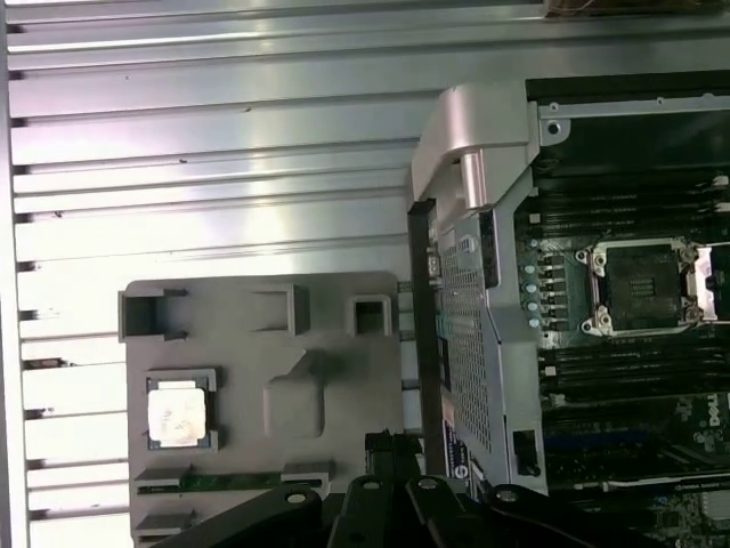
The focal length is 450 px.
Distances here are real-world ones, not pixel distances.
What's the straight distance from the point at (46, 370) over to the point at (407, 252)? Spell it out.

Three hundred seven millimetres.

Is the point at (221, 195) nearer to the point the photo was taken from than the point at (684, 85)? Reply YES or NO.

NO.

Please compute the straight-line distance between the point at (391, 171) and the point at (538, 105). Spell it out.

One hundred seventy-seven millimetres.

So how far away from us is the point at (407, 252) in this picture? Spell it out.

Three hundred seventy millimetres.

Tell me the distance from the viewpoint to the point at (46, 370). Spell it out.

Three hundred sixty millimetres.

